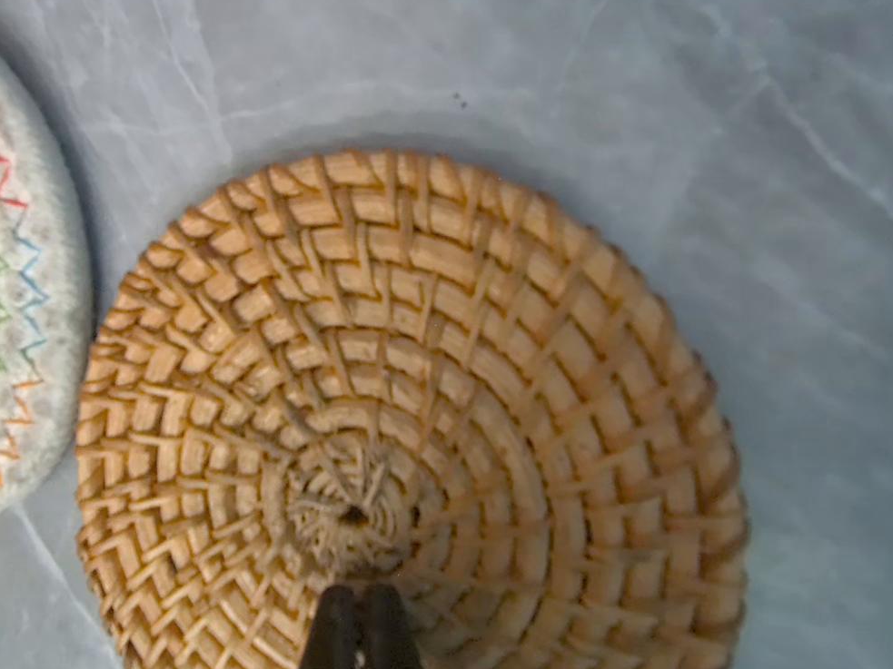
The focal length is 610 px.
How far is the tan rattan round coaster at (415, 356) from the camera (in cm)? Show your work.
True size ≈ 10.5 cm
Edges: (77, 431), (748, 536)
Size in pixels = sqrt((748 - 77)^2 + (536 - 431)^2) = 679 px
Distance from the camera = focal length * true size / size in pixels = 610 * 10.5 / 679 = 9.4 cm
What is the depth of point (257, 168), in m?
0.101
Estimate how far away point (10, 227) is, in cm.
10.8
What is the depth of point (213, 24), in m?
0.101
